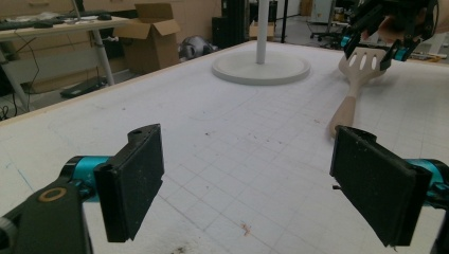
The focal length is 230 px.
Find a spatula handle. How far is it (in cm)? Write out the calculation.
Location: (343, 115)
Edge pixels: (336, 113), (351, 121)
Span in the image = sqrt((351 - 336)^2 + (121 - 113)^2) = 17 px
Actual span ≈ 2.1 cm
Depth = focal length * actual span / span in the image = 230 * 2.1 / 17 = 28.4 cm
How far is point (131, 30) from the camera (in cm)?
211.7
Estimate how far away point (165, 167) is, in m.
0.24
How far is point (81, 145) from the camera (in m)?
0.27
